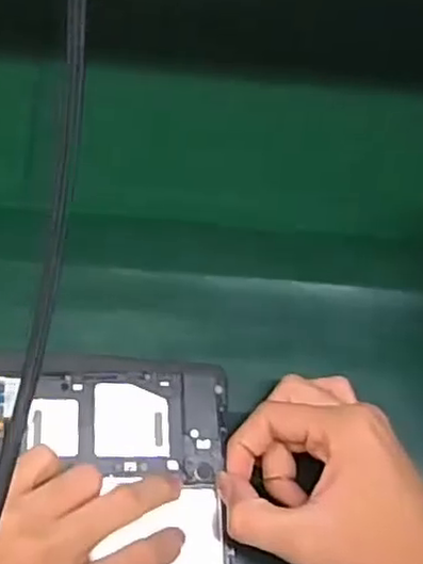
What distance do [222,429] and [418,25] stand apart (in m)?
0.47

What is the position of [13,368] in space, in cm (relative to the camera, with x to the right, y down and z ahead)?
(-11.8, 5.1, 40.8)

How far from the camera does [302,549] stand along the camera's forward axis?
0.36 meters

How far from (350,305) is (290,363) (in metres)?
0.06

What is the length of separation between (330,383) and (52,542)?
197mm

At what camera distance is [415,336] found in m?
0.49

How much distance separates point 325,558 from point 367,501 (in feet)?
0.12

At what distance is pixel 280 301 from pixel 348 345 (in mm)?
53

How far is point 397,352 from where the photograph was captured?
1.585 feet

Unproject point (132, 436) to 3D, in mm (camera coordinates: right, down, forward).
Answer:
(-46, 89, 404)

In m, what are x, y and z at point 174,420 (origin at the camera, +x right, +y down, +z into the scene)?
(-0.023, 0.081, 0.409)

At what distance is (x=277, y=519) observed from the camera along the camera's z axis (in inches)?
14.42

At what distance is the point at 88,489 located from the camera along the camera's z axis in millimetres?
342

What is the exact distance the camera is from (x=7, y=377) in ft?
1.31

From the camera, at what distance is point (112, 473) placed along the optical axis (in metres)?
0.39

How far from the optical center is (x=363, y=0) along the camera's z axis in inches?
27.57

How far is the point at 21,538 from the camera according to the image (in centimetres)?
31.3
